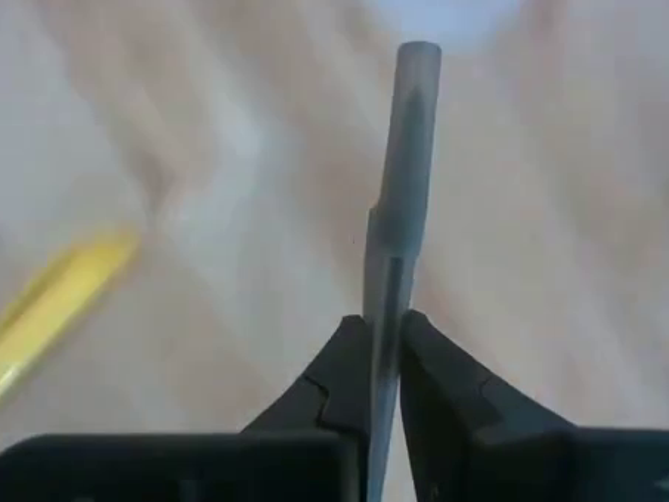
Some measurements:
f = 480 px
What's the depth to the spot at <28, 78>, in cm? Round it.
roughly 15 cm
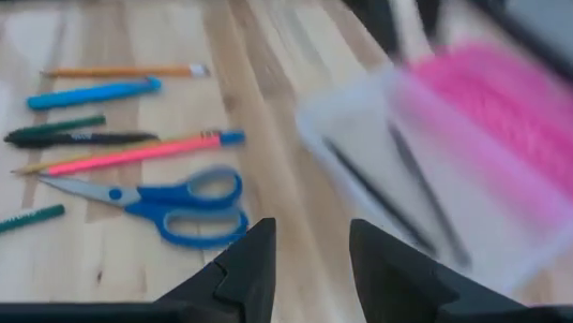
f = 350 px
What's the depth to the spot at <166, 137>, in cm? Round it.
roughly 34 cm
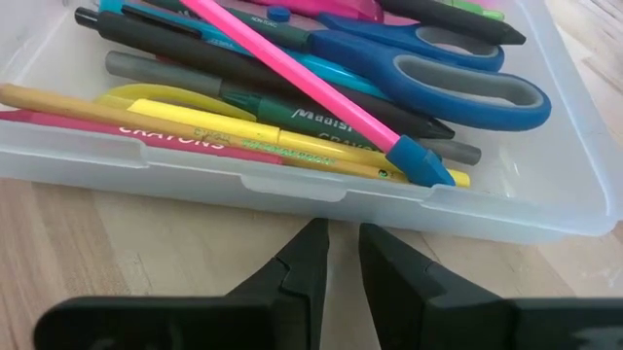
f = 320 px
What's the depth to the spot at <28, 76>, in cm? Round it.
roughly 12 cm
